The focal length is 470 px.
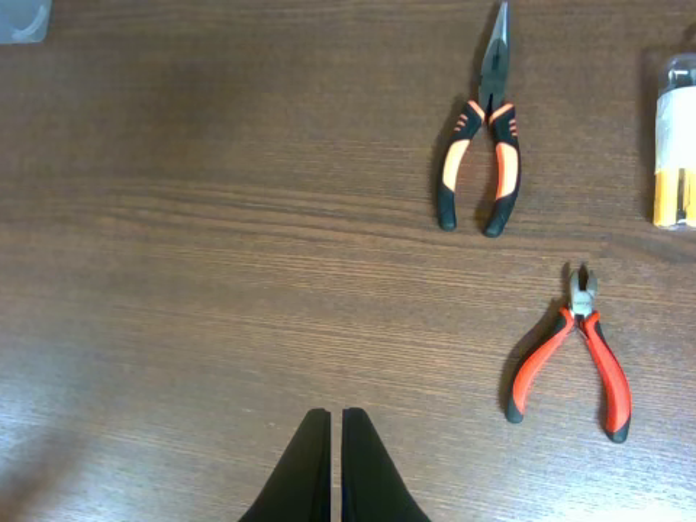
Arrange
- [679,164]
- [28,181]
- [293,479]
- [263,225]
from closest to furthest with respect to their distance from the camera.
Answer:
[293,479] < [679,164] < [263,225] < [28,181]

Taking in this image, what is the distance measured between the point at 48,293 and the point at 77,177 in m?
0.10

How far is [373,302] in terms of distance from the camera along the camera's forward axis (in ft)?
1.12

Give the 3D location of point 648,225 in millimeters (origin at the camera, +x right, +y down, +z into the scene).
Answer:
(199, -24, 318)

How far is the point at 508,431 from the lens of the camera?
0.32 metres

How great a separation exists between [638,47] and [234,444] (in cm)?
40.4

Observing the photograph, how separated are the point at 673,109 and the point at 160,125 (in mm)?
369

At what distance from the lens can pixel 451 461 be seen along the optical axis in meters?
0.32

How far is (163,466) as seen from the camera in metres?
0.36

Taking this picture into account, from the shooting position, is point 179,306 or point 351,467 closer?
point 351,467

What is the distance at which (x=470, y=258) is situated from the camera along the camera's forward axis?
33.4cm

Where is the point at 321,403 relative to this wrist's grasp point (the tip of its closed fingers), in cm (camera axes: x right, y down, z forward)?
(-1.6, 6.9, 24.6)

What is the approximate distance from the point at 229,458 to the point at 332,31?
1.108 feet

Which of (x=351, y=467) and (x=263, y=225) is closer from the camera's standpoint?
(x=351, y=467)

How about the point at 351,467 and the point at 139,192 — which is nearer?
the point at 351,467

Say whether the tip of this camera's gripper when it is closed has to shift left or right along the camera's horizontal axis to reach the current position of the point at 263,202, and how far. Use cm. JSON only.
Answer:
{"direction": "left", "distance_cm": 6.2}

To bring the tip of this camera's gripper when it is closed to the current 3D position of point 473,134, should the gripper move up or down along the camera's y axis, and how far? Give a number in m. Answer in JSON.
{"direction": "up", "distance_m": 0.123}

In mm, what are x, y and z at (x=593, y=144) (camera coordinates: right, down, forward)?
(169, -80, 328)

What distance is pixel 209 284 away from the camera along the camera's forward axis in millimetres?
363

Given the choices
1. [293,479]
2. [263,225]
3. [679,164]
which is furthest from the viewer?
[263,225]

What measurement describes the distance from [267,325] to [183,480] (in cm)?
13.5

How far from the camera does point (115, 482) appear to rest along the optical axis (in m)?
0.36

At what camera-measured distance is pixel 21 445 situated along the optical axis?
376 millimetres

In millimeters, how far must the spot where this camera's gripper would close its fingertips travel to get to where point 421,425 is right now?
254

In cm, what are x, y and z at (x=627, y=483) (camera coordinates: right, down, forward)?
(17.8, 14.3, 30.6)

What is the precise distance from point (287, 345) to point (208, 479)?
0.387ft

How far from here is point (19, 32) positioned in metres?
0.39
